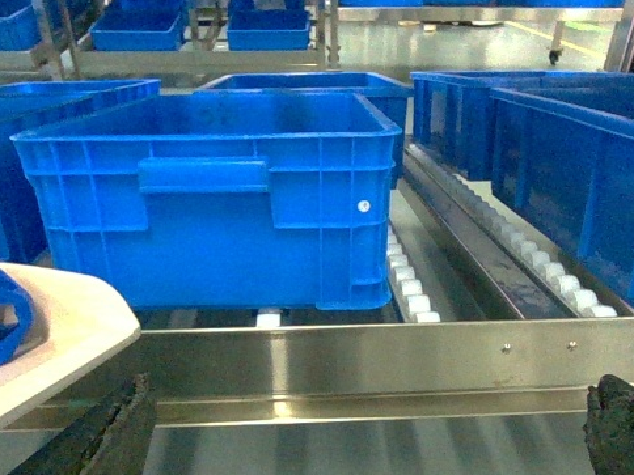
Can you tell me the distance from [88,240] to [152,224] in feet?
0.193

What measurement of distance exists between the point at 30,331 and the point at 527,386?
1.295 ft

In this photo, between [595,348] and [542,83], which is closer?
[595,348]

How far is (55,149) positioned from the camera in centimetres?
42.4

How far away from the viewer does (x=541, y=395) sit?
0.464 meters

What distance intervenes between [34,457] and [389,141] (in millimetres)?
387

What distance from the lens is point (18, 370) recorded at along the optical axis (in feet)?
0.854

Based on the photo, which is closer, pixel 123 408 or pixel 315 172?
pixel 123 408

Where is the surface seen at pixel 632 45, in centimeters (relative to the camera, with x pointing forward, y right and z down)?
(108.0, 63.5, -38.8)

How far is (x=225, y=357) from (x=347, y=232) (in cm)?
14.8

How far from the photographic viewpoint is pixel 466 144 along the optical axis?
37.24 inches

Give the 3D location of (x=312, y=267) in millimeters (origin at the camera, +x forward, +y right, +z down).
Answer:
(468, -5, 28)

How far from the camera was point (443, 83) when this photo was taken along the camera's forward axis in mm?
1007

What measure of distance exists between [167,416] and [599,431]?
1.384 feet

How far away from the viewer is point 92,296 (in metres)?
0.288

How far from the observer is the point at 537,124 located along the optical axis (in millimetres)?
692

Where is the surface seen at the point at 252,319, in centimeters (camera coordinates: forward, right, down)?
(49.9, -6.3, 8.0)

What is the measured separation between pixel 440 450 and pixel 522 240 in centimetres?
33.7

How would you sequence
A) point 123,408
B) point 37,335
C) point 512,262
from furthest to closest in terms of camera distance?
point 512,262, point 37,335, point 123,408

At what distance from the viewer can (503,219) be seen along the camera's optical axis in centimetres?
74.1

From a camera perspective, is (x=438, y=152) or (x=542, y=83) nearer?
(x=542, y=83)

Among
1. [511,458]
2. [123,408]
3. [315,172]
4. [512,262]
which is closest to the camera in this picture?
[123,408]

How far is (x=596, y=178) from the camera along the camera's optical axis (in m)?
0.541
